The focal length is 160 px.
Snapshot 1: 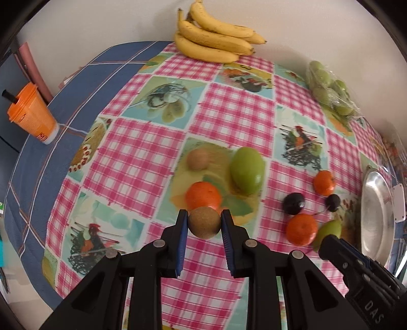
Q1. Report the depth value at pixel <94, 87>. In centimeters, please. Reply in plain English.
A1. Somewhere near 25.9 cm.

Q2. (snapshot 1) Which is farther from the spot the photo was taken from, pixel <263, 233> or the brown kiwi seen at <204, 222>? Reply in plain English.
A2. It's pixel <263, 233>.

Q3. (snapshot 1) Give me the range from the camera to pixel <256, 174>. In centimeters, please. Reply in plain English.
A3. About 16.4 cm.

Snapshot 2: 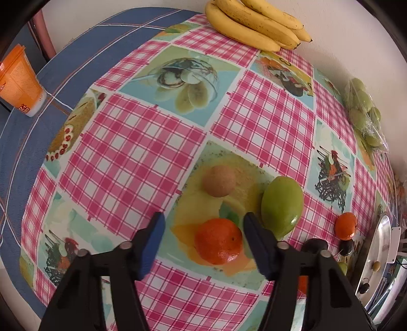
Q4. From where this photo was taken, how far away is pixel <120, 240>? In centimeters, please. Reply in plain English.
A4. Around 11.6 cm.

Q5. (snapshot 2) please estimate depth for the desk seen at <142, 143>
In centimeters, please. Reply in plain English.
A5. It's about 13.9 cm away.

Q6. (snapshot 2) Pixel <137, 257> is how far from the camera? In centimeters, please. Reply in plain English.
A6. Roughly 6.7 cm.

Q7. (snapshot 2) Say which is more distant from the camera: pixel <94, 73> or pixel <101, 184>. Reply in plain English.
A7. It's pixel <94, 73>.

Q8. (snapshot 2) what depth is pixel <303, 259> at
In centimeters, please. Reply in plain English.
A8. Its depth is about 6.3 cm.

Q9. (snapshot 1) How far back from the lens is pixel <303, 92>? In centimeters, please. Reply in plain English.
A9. It's 28.0 cm away.

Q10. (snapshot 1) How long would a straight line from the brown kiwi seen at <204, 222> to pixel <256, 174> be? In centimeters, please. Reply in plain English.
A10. I'd say 8.6 cm.

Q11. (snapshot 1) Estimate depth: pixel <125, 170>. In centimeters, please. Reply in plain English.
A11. Looks like 19.0 cm.

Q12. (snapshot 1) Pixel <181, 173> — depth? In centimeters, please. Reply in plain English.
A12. 19.2 cm or so.

